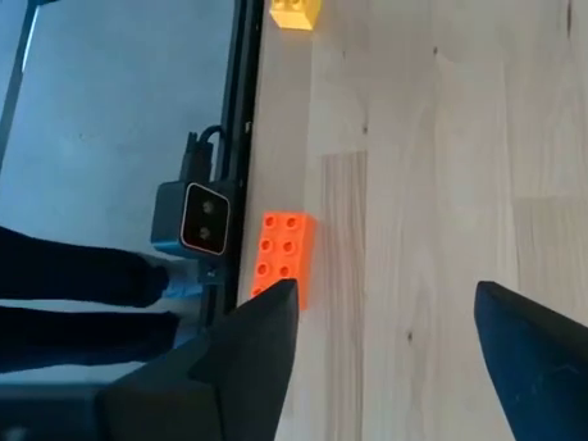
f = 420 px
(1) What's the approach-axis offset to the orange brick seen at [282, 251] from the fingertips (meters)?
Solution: around 0.15 meters
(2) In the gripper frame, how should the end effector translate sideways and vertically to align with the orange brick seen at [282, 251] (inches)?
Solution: left: 2 inches, down: 2 inches
